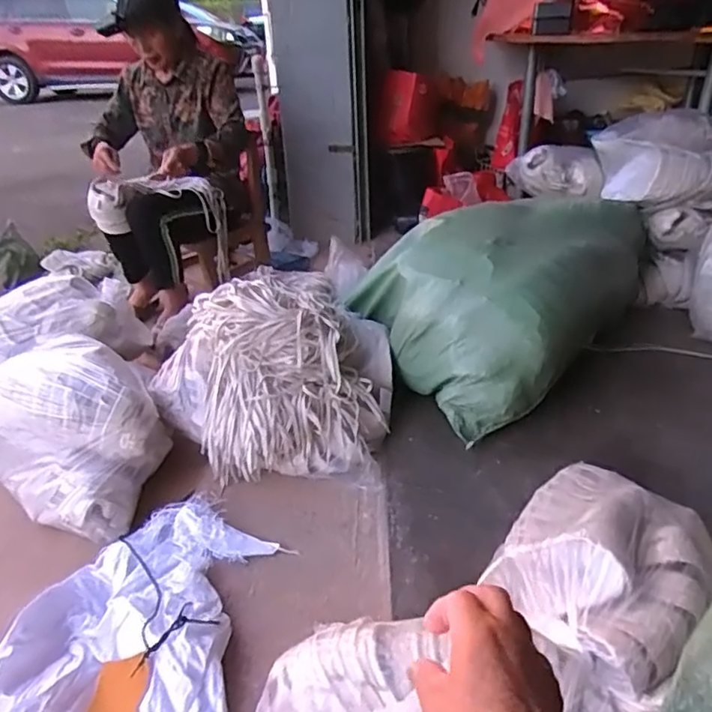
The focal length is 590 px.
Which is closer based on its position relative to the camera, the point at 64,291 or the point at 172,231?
the point at 64,291

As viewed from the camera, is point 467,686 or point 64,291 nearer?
point 467,686

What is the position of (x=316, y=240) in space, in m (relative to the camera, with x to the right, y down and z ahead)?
(-0.176, -0.518, 2.624)

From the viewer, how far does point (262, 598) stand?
1.022 m

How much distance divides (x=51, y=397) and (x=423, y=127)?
2063mm

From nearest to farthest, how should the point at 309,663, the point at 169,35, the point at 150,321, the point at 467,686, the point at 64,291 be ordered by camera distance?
the point at 467,686 → the point at 309,663 → the point at 64,291 → the point at 169,35 → the point at 150,321

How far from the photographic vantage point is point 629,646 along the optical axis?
0.659 m

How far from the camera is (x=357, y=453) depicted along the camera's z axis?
125.5 cm

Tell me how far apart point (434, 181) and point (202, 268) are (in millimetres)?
1191

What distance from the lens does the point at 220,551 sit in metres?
1.102

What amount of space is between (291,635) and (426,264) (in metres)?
0.838

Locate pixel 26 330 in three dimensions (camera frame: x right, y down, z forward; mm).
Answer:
(-853, -67, 1520)

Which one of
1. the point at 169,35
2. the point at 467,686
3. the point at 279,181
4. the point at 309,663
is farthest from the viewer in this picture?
the point at 279,181

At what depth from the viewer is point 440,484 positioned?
123.0 centimetres

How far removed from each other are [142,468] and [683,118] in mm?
1931

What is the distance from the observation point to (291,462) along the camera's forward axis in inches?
49.07

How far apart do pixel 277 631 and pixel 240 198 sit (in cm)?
175.3

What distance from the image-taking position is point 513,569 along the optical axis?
892 mm

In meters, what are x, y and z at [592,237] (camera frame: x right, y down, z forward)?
(0.567, -0.283, 1.409)

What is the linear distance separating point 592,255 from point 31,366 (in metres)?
1.314

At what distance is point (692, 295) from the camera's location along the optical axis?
175.4cm

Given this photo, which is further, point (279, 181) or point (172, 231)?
point (279, 181)

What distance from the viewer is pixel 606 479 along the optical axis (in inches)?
40.92
